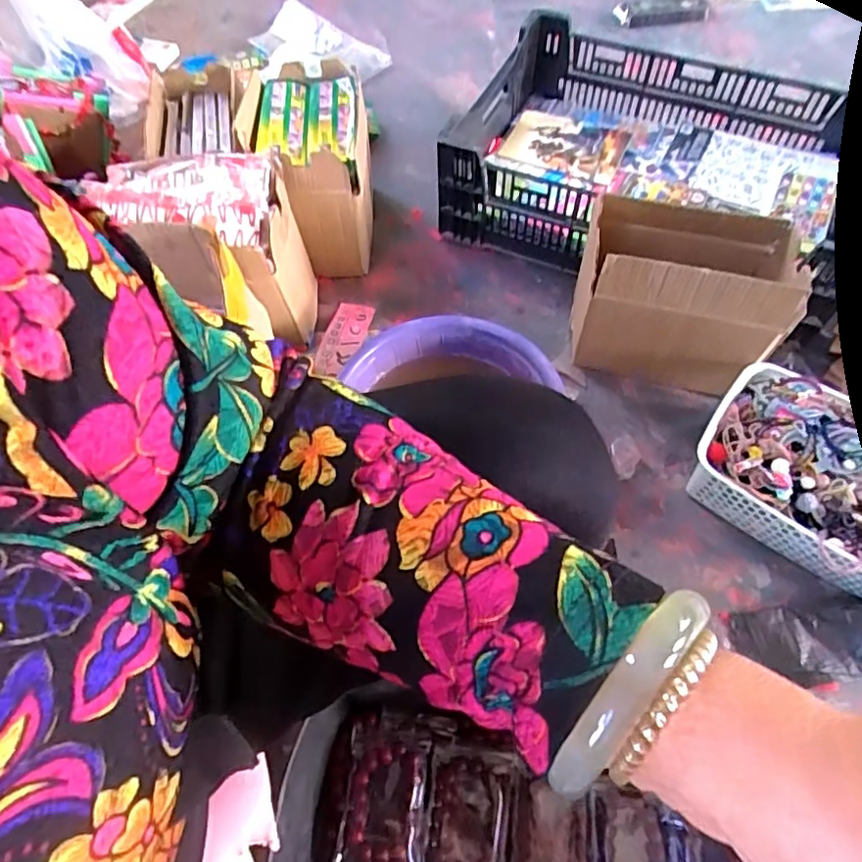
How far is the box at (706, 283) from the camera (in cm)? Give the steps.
Endpoints: (579, 268), (803, 315)
Physical span: about 30.2 cm
Apparent span = sqrt((803 - 579)^2 + (315 - 268)^2) = 229 px
Focal length: about 590 px
Distance = focal length * physical span / apparent span = 590 * 30.2 / 229 = 77.8 cm
